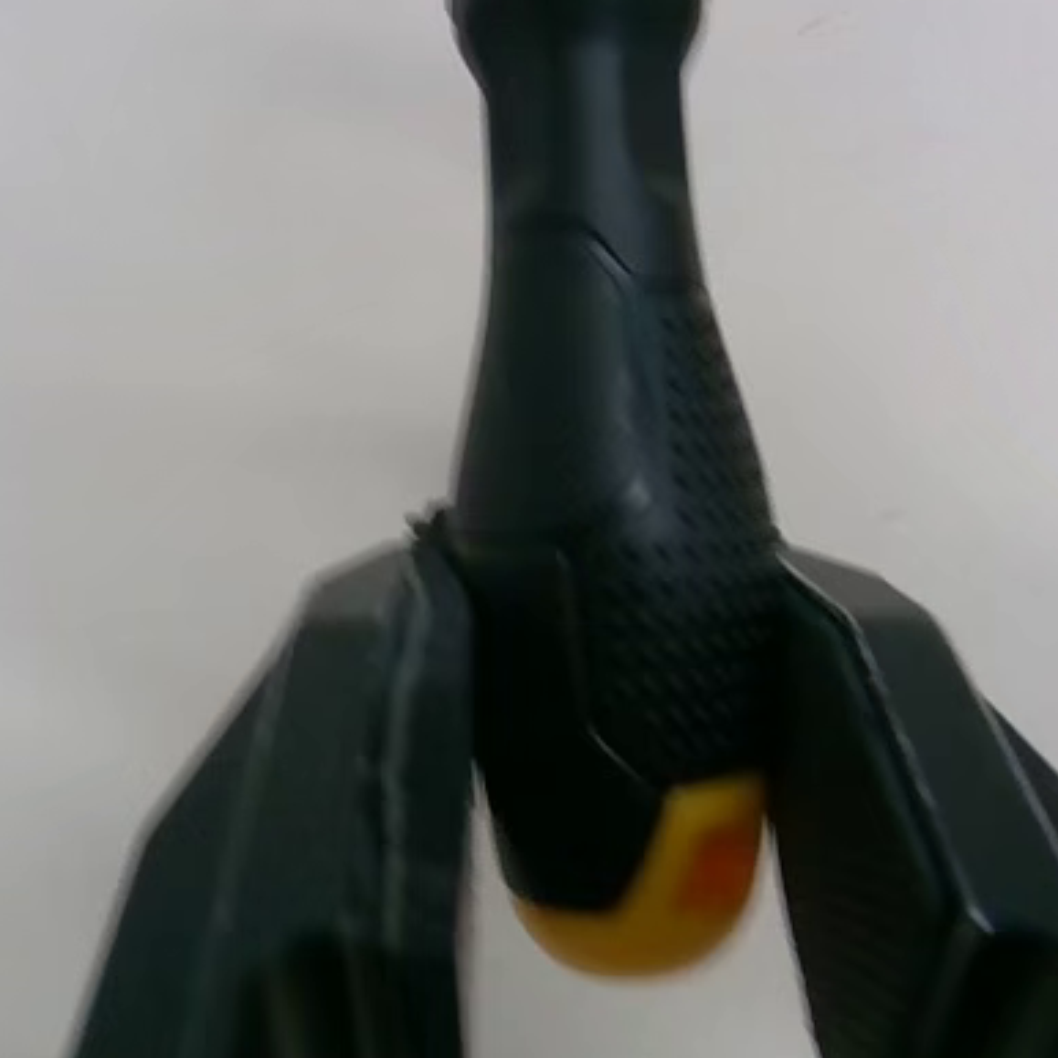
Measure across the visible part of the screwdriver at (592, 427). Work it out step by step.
Real size ≈ 2.2 cm
Endpoints: (461, 445), (743, 408)
Size in pixels = √((743 − 461)² + (445 − 408)²) = 284 px
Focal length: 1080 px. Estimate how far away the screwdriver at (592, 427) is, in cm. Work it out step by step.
Depth = focal length × real size ÷ size in pixels = 1080 × 2.2 ÷ 284 = 8.4 cm
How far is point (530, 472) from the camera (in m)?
0.080
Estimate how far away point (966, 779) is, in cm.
6.1
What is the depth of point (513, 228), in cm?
8.5
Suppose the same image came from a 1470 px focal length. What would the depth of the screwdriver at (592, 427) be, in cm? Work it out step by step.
Depth = focal length × real size ÷ size in pixels = 1470 × 2.2 ÷ 284 = 11.4 cm
